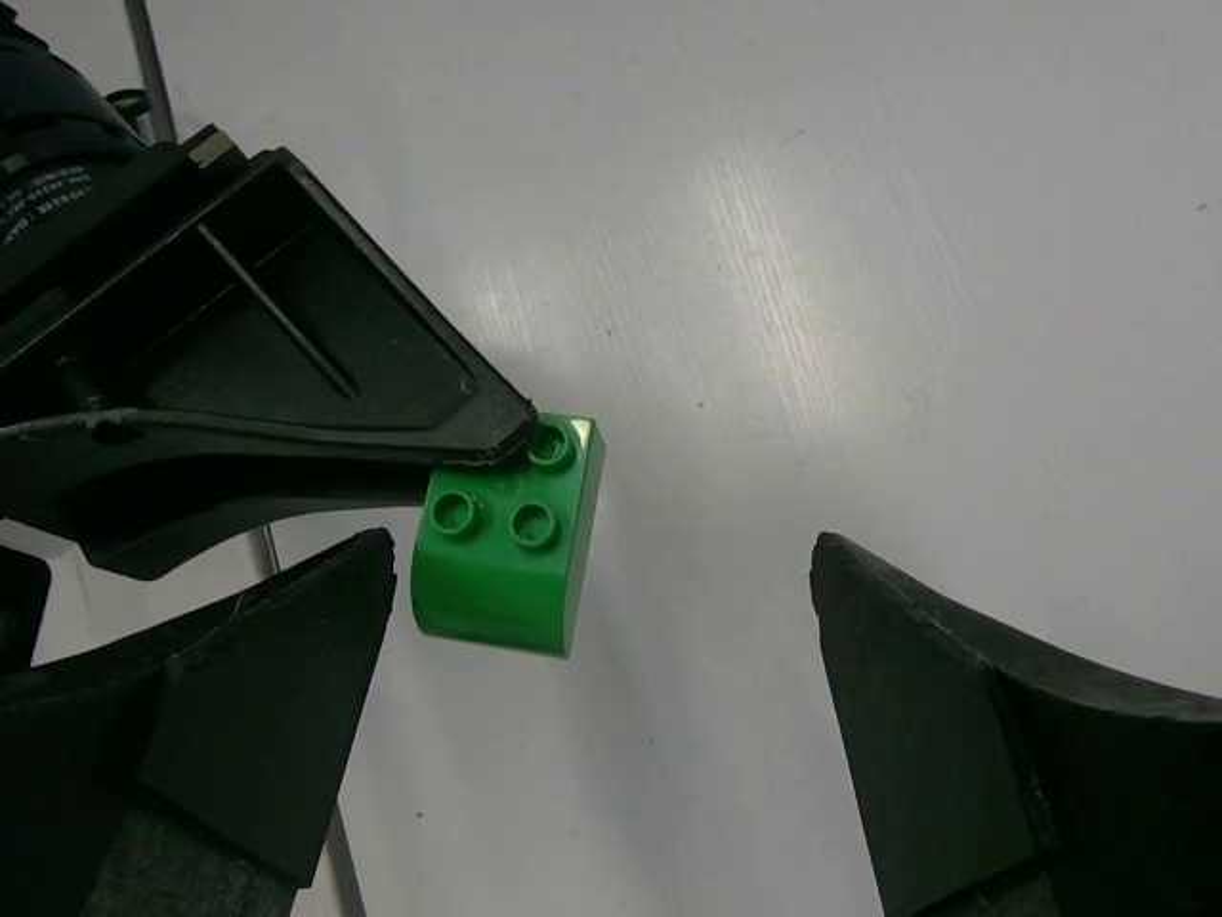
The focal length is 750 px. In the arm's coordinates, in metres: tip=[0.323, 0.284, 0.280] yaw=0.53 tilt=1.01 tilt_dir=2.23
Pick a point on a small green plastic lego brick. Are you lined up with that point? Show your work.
Small green plastic lego brick: pixel (503, 543)
Where the gripper would land if lowered straight down: (601, 547)
Gap right in the picture ≈ -0.018 m
Gap up in the picture ≈ 0.001 m
Picture right, in the arm's axes = (cos(yaw), sin(yaw)) = (cos(0.53), sin(0.53)) = (0.863, 0.506)
Picture up, in the arm's axes = (-sin(yaw), cos(yaw)) = (-0.506, 0.863)
Move = gap right × picture right + gap up × picture up = -0.018 × (0.863, 0.506) + 0.001 × (-0.506, 0.863) = (-0.016, -0.008) m
New position = tip + move = (0.323, 0.284) + (-0.016, -0.008) = (0.307, 0.276) m
Distance to move = √((-0.016)² + (-0.008)²) = 0.018 m
Lined up (within 0.02 m)? 0.018 < 0.02, so yes
